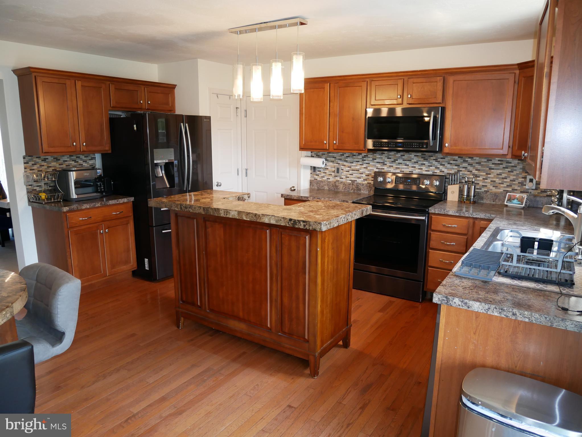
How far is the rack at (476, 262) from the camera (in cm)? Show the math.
Edge pixels: (455, 274), (503, 253)
Physical size ≈ 26.4 cm
Size in the image = √((503 - 455)² + (274 - 253)²) = 52 px
Focal length ≈ 400 px
Distance = focal length × physical size / size in the image = 400 × 26.4 / 52 = 203.1 cm
